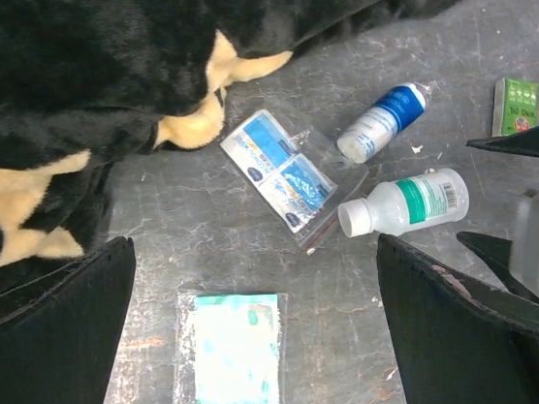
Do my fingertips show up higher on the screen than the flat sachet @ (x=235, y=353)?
Yes

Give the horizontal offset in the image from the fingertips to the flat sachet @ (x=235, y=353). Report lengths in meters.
Left by 0.018 meters

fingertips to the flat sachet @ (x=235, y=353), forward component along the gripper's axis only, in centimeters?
About 3.4 centimeters

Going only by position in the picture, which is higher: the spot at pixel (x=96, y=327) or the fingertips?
The fingertips

